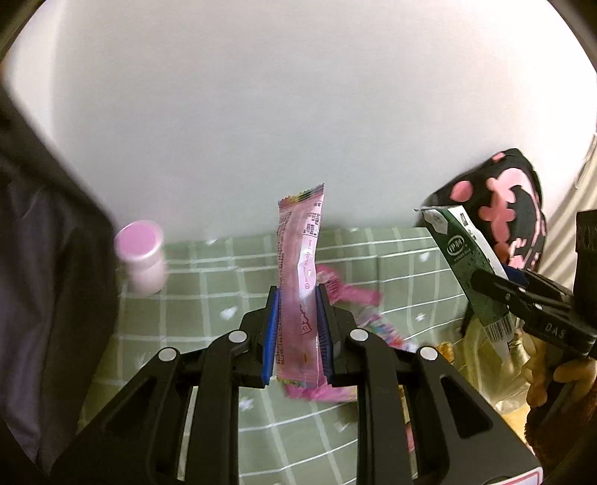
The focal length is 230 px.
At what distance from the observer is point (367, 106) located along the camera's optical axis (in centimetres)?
19.3

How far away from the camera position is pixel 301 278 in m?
0.11

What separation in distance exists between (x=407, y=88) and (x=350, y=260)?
228 millimetres

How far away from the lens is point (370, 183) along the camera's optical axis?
273 mm

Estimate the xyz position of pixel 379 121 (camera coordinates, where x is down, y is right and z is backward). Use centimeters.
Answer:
(-12.4, 8.8, -20.8)

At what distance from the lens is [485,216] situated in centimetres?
29.4

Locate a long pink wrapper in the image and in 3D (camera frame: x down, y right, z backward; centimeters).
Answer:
(300, 276), at (1.9, 0.2, -11.2)

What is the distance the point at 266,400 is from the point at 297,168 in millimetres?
240

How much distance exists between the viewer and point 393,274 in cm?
30.3

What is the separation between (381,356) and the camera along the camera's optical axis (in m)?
0.06

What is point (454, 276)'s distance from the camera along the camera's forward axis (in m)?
0.30

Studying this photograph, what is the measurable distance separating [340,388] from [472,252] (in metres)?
0.18

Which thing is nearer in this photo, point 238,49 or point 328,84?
point 238,49

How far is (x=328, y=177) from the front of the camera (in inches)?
9.93

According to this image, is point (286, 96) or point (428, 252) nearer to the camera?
point (286, 96)

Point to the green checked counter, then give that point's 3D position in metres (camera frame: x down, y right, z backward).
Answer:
[209, 299], at (0.068, -0.098, -0.242)

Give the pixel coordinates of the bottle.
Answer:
[140, 257]

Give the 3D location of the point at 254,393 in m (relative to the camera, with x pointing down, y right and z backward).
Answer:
(0.151, -0.040, -0.186)

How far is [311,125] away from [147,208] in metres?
0.20

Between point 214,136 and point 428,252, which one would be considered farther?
point 428,252
